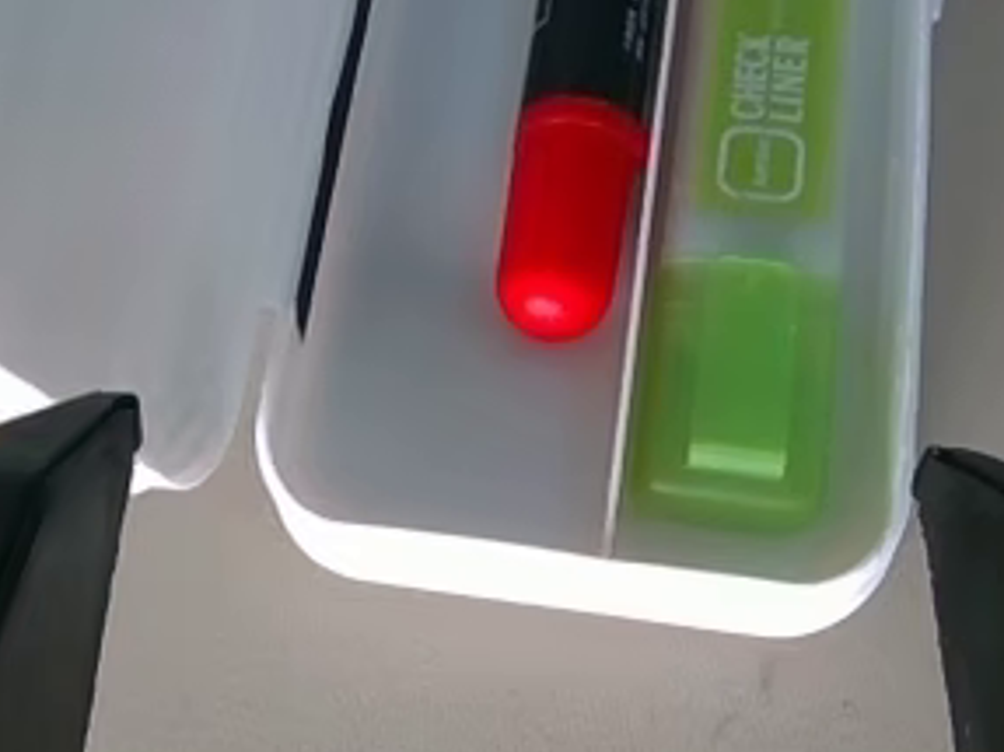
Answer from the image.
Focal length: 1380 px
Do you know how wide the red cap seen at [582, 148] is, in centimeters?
1.7 cm

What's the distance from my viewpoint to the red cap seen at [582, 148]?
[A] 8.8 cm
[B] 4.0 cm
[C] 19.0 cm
C

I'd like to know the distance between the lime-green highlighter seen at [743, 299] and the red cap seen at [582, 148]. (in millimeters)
31 mm

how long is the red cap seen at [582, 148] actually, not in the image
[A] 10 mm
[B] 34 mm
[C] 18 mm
B

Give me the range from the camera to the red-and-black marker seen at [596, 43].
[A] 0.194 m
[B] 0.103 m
A

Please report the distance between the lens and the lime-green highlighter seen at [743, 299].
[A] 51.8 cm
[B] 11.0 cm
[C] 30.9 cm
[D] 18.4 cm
D

